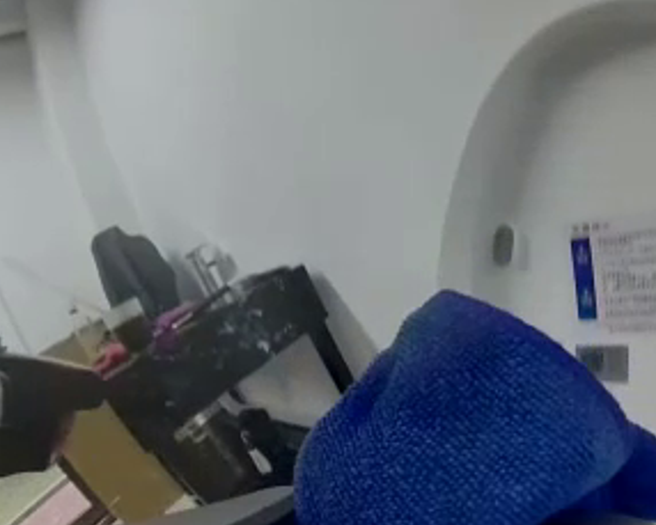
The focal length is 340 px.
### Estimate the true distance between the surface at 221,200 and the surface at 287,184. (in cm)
27.7

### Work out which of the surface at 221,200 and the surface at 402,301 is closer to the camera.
surface at 402,301

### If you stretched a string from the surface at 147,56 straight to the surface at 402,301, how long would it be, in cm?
105.1

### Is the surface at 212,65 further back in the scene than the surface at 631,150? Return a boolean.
True

